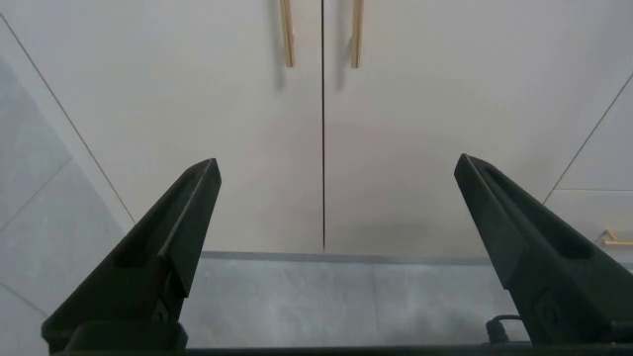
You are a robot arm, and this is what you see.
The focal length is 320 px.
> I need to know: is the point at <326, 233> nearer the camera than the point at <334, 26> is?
no
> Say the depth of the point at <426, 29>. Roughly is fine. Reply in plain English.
About 392 mm from the camera.
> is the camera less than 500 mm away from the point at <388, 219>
no
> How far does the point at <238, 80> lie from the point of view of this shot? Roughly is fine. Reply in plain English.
Its depth is about 447 mm.
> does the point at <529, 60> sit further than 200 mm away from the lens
yes
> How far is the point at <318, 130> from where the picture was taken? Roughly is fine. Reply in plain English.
I'd estimate 506 mm.
